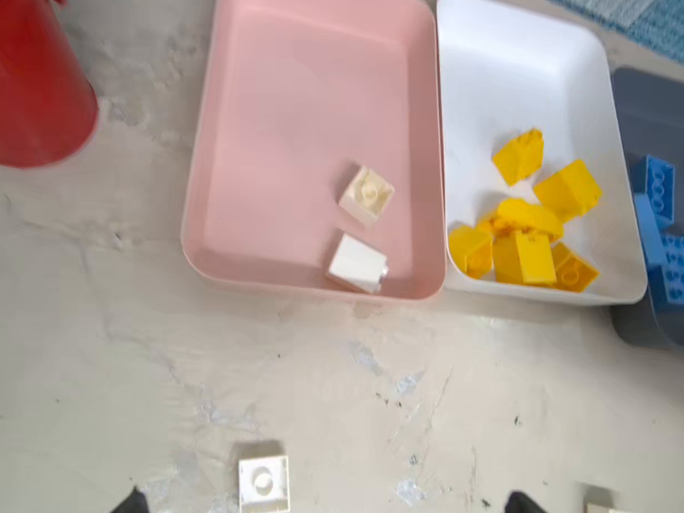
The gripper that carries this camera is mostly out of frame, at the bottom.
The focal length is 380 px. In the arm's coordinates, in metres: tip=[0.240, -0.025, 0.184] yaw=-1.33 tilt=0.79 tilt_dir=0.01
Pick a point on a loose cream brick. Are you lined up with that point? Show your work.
Loose cream brick: pixel (265, 485)
Where the gripper would land, going straight down: (263, 450)
Error right in the image ≈ 0.001 m
Error up in the image ≈ -0.019 m
Image right, in the arm's axes = (cos(yaw), sin(yaw)) = (cos(-1.33), sin(-1.33)) = (0.238, -0.971)
Image up, in the arm's axes = (-sin(yaw), cos(yaw)) = (0.971, 0.238)
Move = error right * image right + error up * image up = 0.001 * (0.238, -0.971) + (-0.019) * (0.971, 0.238) = (-0.018, -0.005) m
Goal = tip + move = (0.240, -0.025) + (-0.018, -0.005) = (0.222, -0.030) m
Length of the move = sqrt((-0.018)^2 + (-0.005)^2) = 0.019 m
Lined up (within 0.02 m)? 0.019 < 0.02, so yes
